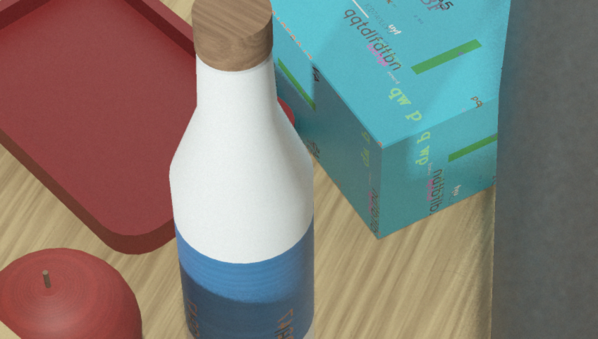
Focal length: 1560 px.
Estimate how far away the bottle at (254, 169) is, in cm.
64.4
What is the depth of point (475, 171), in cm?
80.0
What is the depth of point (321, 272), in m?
0.79
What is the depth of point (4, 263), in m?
0.79
